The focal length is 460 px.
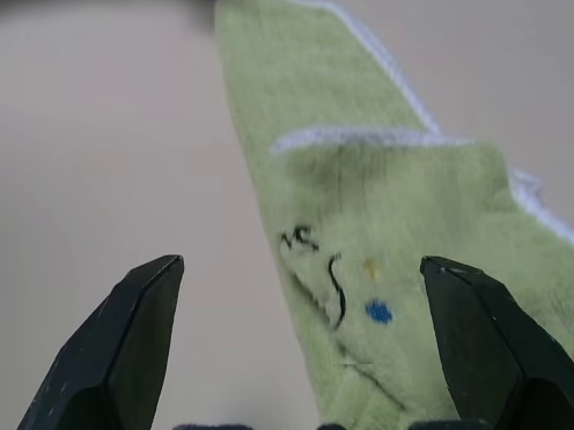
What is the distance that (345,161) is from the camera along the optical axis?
0.24 metres

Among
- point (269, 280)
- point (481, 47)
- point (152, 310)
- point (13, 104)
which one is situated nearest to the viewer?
point (152, 310)

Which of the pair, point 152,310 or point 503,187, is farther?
point 503,187

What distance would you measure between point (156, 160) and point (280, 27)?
0.626 ft

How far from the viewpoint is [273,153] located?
256mm

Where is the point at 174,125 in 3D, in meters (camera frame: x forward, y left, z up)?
(0.281, 0.070, 0.056)

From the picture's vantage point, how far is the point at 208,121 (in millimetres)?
286

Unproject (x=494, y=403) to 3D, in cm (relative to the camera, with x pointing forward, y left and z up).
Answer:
(8.4, -3.8, -3.5)

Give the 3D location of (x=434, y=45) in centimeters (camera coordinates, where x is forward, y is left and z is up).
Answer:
(38.3, -11.9, 13.8)

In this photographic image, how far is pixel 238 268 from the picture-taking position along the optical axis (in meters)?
0.21

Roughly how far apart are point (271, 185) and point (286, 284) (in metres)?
0.06

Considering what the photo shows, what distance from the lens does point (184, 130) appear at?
0.914 feet

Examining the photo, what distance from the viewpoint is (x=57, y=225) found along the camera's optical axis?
0.22 m

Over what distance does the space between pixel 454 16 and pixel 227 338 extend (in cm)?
37.8

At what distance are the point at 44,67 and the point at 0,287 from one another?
19.5 centimetres

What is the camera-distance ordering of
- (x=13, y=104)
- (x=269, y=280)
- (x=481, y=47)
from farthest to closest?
1. (x=481, y=47)
2. (x=13, y=104)
3. (x=269, y=280)

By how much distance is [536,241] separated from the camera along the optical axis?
0.24 metres

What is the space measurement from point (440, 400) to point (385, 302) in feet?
0.15

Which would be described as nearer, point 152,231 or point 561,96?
point 152,231

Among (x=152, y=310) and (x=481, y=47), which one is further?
(x=481, y=47)

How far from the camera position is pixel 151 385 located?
0.315 ft

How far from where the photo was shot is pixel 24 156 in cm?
25.0
